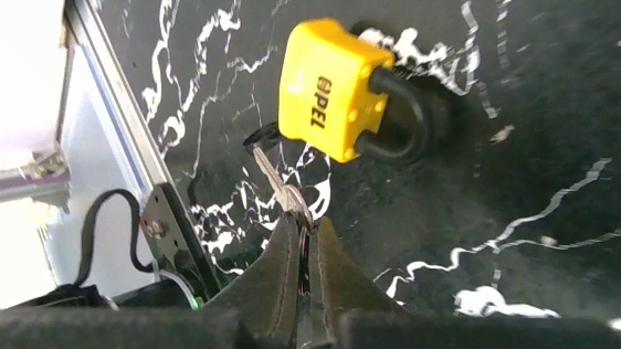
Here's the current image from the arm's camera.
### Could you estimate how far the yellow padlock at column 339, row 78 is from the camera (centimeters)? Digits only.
17

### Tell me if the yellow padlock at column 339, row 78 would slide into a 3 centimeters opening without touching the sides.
No.

